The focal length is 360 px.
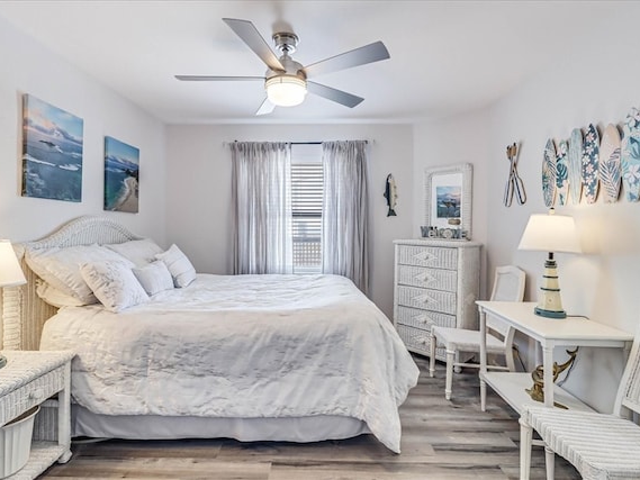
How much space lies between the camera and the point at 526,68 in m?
2.77

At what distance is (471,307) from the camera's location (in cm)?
347

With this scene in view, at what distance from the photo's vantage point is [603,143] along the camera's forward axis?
82.0 inches

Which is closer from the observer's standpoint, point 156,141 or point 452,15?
point 452,15

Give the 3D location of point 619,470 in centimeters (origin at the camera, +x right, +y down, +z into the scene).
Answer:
(109, 84, 132)

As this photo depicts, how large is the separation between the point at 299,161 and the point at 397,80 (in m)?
1.65

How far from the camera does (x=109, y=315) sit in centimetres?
218

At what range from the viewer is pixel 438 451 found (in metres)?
2.15

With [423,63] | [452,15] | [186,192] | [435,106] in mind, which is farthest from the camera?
[186,192]

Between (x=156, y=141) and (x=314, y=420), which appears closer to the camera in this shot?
(x=314, y=420)

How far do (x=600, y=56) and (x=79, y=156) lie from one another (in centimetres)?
365

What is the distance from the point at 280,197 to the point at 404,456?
9.83 feet

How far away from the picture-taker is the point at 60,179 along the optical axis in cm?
262

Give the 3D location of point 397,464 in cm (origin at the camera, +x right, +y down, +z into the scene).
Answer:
(44, 127, 203)

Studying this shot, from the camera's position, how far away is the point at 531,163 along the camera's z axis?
292cm

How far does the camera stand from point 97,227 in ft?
9.73

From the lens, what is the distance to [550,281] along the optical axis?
225 cm

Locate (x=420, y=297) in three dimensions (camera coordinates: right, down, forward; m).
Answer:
(1.02, 0.59, 3.68)

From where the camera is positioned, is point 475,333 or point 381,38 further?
point 475,333

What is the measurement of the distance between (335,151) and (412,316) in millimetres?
2064

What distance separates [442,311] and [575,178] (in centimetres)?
168

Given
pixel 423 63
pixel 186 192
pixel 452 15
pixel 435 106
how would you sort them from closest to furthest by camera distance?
1. pixel 452 15
2. pixel 423 63
3. pixel 435 106
4. pixel 186 192

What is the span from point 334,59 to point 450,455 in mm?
2404
